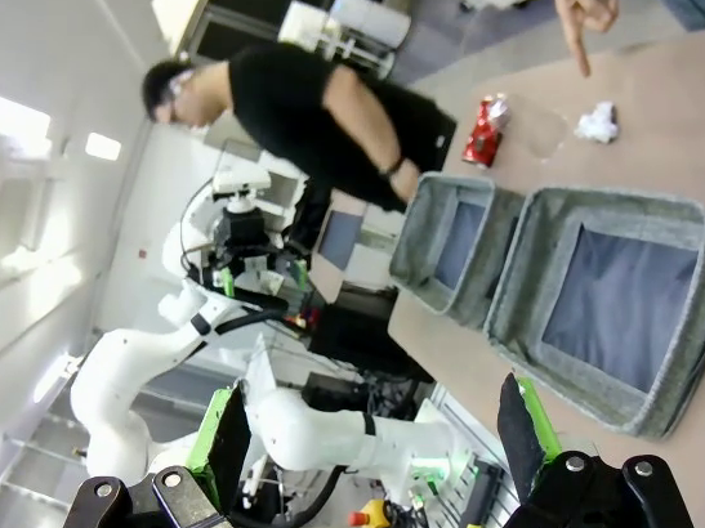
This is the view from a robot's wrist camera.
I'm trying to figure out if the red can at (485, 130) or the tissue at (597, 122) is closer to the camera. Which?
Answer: The tissue.
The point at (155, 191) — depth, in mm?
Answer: Around 5626 mm.
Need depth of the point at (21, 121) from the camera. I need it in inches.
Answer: Around 91 in.
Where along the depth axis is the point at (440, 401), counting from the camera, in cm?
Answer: Around 102 cm.
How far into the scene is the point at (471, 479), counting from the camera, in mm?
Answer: Around 797 mm.
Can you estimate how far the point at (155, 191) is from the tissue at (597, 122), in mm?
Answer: Around 5855 mm.
